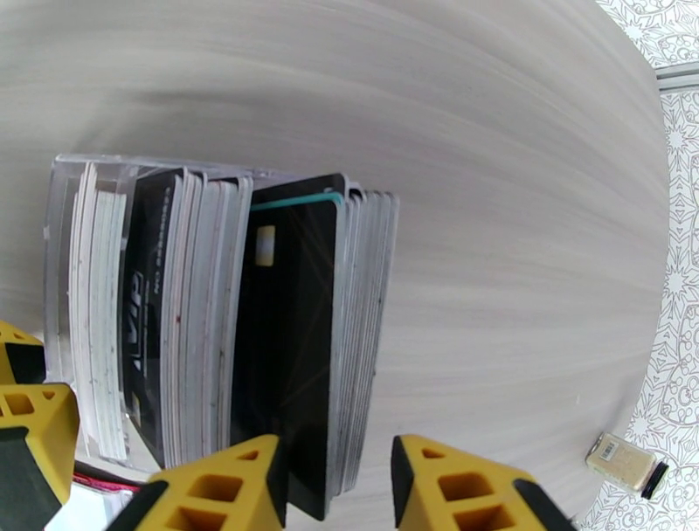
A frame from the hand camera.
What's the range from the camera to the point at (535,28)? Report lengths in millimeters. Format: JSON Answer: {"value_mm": 200}
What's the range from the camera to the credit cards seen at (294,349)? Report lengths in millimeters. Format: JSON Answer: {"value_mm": 90}
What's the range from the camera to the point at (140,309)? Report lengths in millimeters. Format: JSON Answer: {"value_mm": 94}
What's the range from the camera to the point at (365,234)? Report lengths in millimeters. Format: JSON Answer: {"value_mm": 90}
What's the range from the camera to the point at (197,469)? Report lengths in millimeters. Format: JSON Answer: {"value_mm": 67}
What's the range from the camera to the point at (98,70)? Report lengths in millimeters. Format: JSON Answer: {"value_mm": 117}
